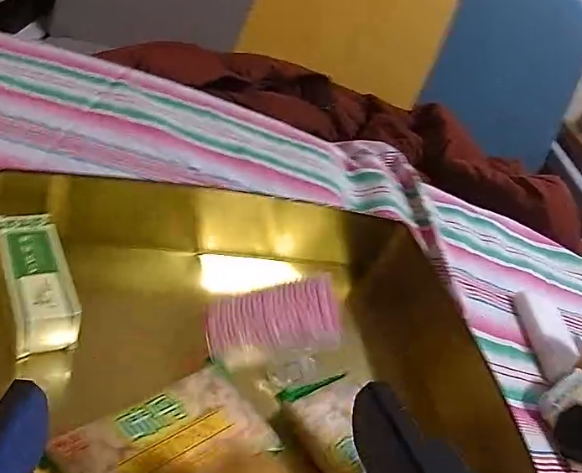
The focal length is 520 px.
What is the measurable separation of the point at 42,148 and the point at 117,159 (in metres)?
0.058

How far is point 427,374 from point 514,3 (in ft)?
3.123

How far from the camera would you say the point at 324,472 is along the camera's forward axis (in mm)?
234

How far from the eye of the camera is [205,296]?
30.5 centimetres

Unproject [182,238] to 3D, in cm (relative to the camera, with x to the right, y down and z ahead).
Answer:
(-6.7, 0.1, 31.6)

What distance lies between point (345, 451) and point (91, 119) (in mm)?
318

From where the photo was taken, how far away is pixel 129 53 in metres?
0.705

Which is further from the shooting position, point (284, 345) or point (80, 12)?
point (80, 12)

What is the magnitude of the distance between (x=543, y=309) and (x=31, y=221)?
43.9 cm

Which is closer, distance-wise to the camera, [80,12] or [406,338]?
[406,338]

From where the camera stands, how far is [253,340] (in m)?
0.247

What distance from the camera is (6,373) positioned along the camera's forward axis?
0.212 metres

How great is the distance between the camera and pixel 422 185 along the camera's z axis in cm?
55.9

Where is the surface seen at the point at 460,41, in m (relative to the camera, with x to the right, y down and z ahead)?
(0.362, -0.395, 0.975)

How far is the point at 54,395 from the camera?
0.710ft

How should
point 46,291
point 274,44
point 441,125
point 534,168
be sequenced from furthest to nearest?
point 534,168 > point 274,44 > point 441,125 > point 46,291

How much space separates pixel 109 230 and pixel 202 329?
81mm

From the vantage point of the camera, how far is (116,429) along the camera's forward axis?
19.5 centimetres

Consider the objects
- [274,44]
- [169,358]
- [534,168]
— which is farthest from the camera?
[534,168]

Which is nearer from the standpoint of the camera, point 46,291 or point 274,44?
point 46,291

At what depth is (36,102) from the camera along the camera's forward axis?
1.250ft

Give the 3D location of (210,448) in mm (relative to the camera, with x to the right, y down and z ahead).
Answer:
(-32, 91, 207)

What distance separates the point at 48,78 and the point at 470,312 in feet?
1.388
